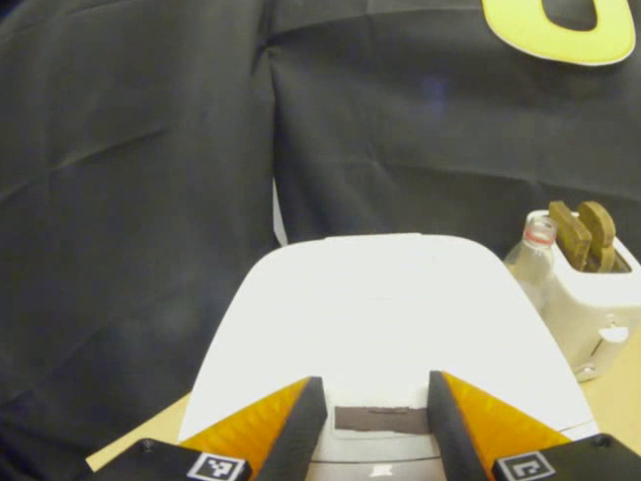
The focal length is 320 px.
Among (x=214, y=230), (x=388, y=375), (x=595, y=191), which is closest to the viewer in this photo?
(x=388, y=375)

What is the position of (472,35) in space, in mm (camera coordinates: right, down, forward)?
(272, -466, 441)

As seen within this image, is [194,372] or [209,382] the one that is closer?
[209,382]

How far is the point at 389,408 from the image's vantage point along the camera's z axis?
0.142 m

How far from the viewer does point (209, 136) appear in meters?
0.695

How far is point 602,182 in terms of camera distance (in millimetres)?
414

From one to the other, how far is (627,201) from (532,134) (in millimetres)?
253

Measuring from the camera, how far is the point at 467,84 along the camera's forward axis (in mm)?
503

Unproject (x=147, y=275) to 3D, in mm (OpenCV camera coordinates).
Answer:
(-411, 87, 661)

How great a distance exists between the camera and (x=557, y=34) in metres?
0.328

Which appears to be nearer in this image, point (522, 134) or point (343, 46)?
point (522, 134)

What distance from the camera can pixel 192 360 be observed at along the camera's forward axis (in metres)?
0.789

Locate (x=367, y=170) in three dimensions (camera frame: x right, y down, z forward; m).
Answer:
(0.108, -0.189, 0.724)

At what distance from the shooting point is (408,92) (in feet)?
1.910

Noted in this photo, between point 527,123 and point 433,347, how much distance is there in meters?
0.543

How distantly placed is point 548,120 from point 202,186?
76.9 cm

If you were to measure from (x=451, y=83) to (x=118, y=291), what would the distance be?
0.874 meters

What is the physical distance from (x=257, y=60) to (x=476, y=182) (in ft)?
2.163

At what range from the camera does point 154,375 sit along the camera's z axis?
0.700 m

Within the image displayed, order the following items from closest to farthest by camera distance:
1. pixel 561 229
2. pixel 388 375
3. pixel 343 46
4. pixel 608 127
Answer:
pixel 388 375 < pixel 561 229 < pixel 608 127 < pixel 343 46

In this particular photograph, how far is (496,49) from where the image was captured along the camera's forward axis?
1.410ft

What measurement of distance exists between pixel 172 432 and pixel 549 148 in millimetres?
841
